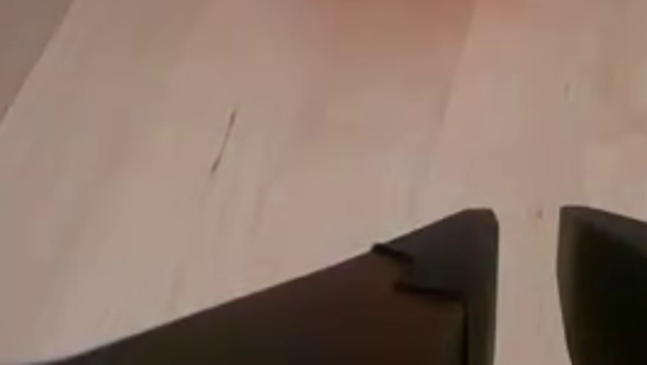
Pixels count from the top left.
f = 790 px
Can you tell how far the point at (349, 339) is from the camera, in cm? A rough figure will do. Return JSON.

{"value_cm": 5}

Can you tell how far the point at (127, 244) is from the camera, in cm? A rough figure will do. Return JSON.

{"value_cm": 26}

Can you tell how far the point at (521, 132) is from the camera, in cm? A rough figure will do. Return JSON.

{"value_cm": 26}

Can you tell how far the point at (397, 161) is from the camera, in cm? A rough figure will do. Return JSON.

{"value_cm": 26}

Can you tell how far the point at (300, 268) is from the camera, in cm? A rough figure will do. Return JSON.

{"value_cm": 25}

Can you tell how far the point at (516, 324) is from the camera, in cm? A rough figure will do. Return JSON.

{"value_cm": 23}

